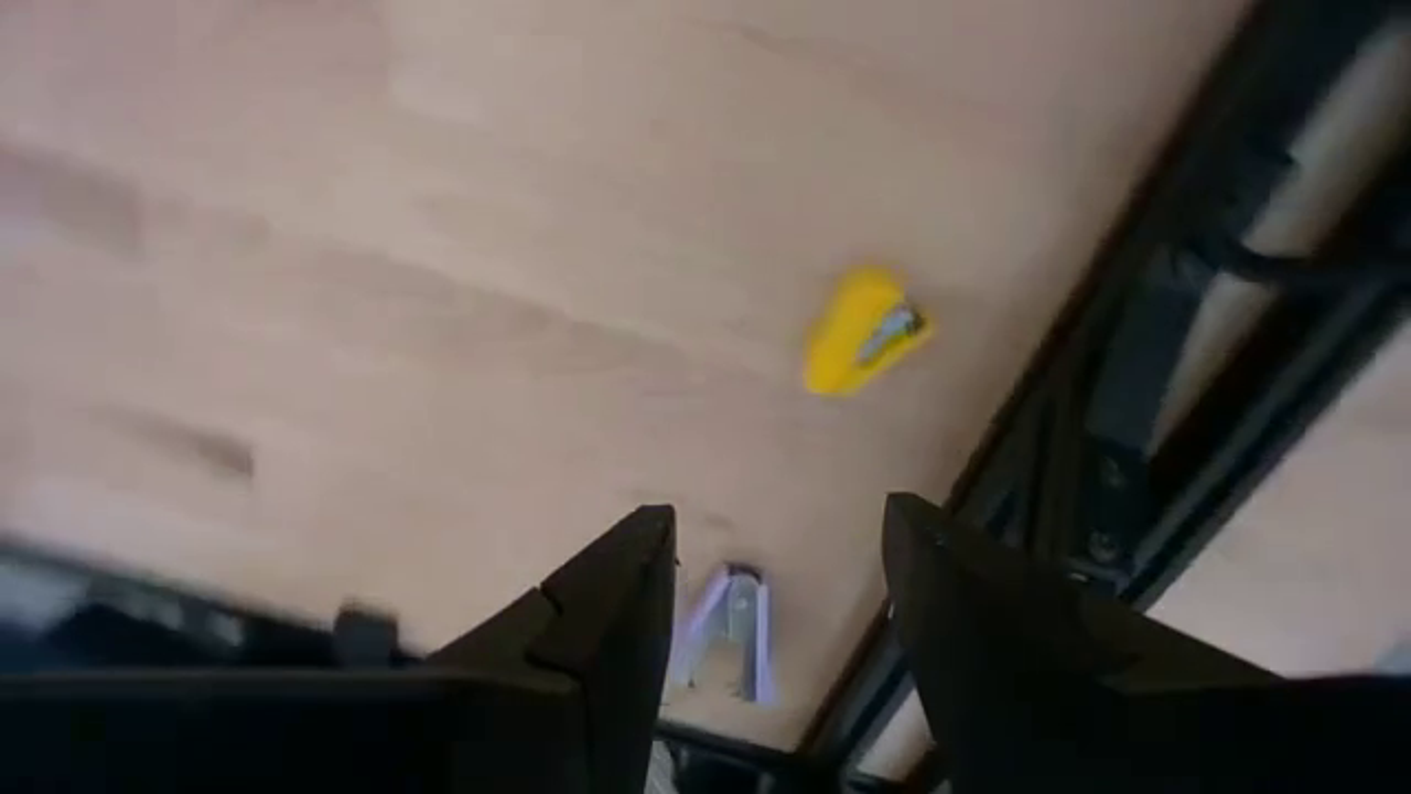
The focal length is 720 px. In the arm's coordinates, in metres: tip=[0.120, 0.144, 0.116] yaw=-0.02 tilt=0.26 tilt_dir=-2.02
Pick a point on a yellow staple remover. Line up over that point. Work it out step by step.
Yellow staple remover: at (867, 331)
Where the gripper would land: (790, 234)
Offset right in the picture ≈ 0.025 m
Offset up in the picture ≈ -0.027 m
Picture right, in the arm's axes = (cos(yaw), sin(yaw)) = (cos(-0.02), sin(-0.02)) = (1.000, -0.020)
Picture up, in the arm's axes = (-sin(yaw), cos(yaw)) = (0.020, 1.000)
Move = offset right × picture right + offset up × picture up = 0.025 × (1.000, -0.020) + (-0.027) × (0.020, 1.000) = (0.024, -0.028) m
Target = tip + move = (0.120, 0.144) + (0.024, -0.028) = (0.144, 0.116) m
Length of the move = √(0.024² + (-0.028)²) = 0.037 m
Lined up before moving (within 0.02 m)? 0.037 ≥ 0.02, so no
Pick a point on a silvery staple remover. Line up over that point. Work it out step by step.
Silvery staple remover: at (735, 629)
Where the gripper would land: (790, 234)
Offset right in the picture ≈ -0.012 m
Offset up in the picture ≈ -0.167 m
Picture right, in the arm's axes = (cos(yaw), sin(yaw)) = (cos(-0.02), sin(-0.02)) = (1.000, -0.020)
Picture up, in the arm's axes = (-sin(yaw), cos(yaw)) = (0.020, 1.000)
Move = offset right × picture right + offset up × picture up = -0.012 × (1.000, -0.020) + (-0.167) × (0.020, 1.000) = (-0.015, -0.167) m
Target = tip + move = (0.120, 0.144) + (-0.015, -0.167) = (0.105, -0.023) m
Length of the move = √((-0.015)² + (-0.167)²) = 0.168 m
Lined up before moving (within 0.02 m)? 0.168 ≥ 0.02, so no
